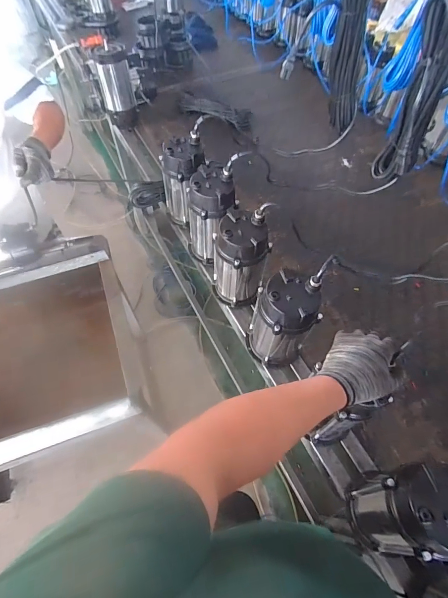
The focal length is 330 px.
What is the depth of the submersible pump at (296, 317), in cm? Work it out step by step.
Edges: (335, 256), (265, 365)
True span ≈ 28.8 cm
Span in the image = √((335 − 265)² + (365 − 256)²) = 130 px
Distance = focal length × true span / span in the image = 330 × 28.8 / 130 = 73.1 cm
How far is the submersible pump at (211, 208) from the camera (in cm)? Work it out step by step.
Edges: (213, 162), (207, 263)
True span ≈ 28.4 cm
Span in the image = √((213 − 207)² + (263 − 162)²) = 101 px
Distance = focal length × true span / span in the image = 330 × 28.4 / 101 = 92.8 cm
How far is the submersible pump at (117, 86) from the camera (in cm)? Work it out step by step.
Edges: (106, 43), (127, 129)
True span ≈ 35.2 cm
Span in the image = √((127 − 106)² + (129 − 43)²) = 89 px
Distance = focal length × true span / span in the image = 330 × 35.2 / 89 = 130.5 cm
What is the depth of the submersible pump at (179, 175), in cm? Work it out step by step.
Edges: (175, 138), (186, 225)
True span ≈ 26.9 cm
Span in the image = √((186 − 175)² + (225 − 138)²) = 88 px
Distance = focal length × true span / span in the image = 330 × 26.9 / 88 = 100.9 cm
